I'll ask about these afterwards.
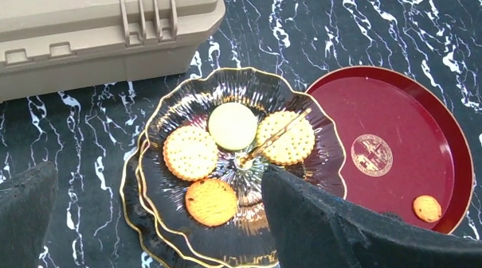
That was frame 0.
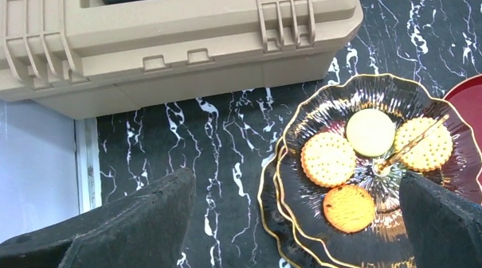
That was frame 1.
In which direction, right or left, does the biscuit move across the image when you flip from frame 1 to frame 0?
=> left
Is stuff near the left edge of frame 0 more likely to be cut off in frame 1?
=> no
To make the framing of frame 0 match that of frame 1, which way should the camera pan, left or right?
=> left
